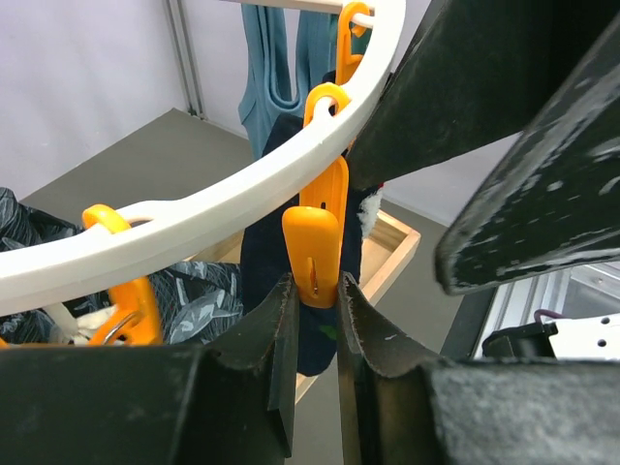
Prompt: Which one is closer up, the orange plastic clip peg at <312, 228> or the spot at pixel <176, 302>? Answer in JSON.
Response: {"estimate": "orange plastic clip peg at <312, 228>"}

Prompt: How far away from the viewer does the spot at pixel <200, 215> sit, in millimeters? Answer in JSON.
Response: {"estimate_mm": 81}

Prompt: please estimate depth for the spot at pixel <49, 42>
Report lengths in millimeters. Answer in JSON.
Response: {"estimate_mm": 587}

